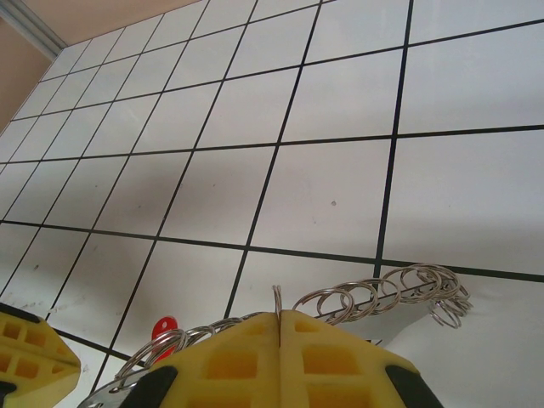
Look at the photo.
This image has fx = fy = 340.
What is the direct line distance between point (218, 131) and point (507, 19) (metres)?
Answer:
0.264 metres
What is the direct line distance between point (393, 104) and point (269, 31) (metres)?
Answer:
0.208 metres
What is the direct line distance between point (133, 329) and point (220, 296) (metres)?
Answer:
0.083 metres
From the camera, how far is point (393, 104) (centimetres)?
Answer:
26.8 centimetres
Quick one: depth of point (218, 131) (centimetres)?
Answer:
34.7 centimetres
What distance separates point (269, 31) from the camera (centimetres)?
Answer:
39.9 centimetres
